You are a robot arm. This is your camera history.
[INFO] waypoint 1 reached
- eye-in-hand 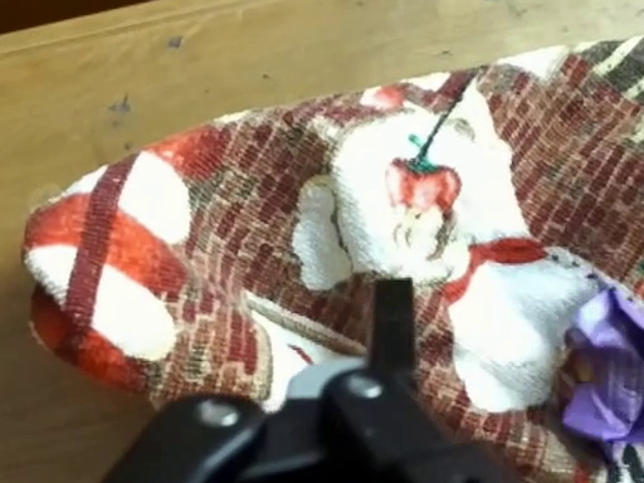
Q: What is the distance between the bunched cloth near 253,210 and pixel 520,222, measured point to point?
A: about 9.6 centimeters
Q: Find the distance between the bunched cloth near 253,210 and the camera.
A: about 32.3 centimeters
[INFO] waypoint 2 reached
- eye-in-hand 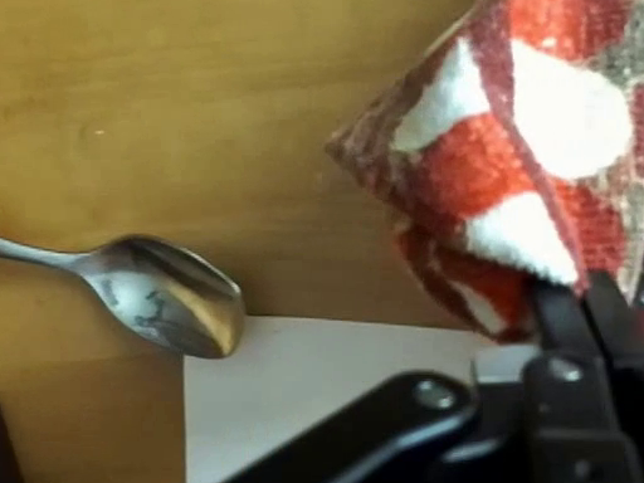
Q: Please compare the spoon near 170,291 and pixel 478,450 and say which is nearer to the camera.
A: pixel 478,450
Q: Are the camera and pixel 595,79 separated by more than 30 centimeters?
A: no
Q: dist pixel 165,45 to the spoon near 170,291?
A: about 8.5 centimeters
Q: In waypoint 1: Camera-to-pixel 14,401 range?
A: about 34.5 centimeters
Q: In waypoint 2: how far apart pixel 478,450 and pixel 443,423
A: about 0.9 centimeters
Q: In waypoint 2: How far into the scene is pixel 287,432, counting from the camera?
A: about 35.5 centimeters
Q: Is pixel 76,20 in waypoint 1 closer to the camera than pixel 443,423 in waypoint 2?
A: no
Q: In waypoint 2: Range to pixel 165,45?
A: about 32.3 centimeters
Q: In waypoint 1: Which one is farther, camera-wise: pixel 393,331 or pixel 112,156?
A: pixel 112,156
